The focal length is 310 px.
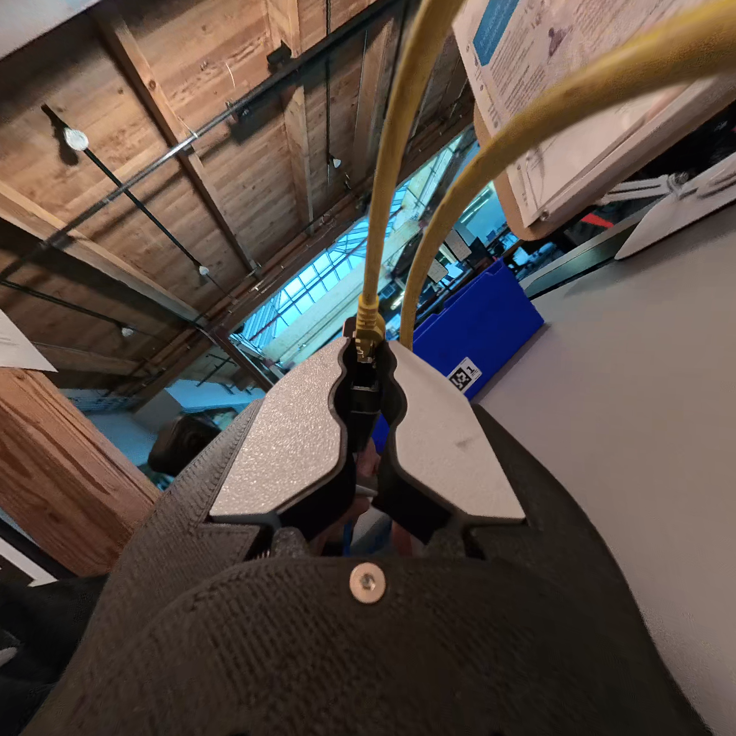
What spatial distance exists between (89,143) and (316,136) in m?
2.685

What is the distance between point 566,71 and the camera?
1.035ft

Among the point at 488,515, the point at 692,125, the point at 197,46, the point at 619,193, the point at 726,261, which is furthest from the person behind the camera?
the point at 197,46

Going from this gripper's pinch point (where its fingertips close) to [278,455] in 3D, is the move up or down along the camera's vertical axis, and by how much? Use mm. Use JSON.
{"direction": "down", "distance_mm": 30}

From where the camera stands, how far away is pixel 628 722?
0.123ft

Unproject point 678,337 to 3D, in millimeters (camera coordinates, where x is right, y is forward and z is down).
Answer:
(199, 198, -20)

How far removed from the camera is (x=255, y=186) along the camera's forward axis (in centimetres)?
400.7

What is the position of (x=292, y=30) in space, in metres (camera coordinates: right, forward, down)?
(-0.609, 2.498, -2.731)

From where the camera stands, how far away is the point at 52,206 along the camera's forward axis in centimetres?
247.7

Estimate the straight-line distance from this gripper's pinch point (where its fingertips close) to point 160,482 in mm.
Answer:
4895

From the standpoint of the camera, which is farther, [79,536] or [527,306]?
[79,536]

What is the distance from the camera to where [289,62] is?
2720 mm

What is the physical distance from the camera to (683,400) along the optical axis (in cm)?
15.9

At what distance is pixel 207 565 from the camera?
56 millimetres

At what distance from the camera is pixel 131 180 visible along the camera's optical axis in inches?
91.00

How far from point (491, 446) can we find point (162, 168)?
3.955 metres

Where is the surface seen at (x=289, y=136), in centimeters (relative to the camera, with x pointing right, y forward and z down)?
(-93.6, 368.8, -276.3)

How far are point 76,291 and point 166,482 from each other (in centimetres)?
241.4

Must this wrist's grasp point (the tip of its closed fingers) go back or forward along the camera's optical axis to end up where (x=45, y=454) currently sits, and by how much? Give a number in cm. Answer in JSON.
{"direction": "forward", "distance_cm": 57.2}

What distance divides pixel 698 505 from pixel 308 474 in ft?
0.492

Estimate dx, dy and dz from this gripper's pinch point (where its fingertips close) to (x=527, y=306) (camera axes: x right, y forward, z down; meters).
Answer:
(0.206, 0.256, -0.071)

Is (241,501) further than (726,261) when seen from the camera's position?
No

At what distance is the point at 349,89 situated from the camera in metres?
3.921

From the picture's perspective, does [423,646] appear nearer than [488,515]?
Yes

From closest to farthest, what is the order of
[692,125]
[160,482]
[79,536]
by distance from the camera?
[692,125]
[79,536]
[160,482]

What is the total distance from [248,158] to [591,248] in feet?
13.613

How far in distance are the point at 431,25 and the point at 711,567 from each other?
16.7 centimetres
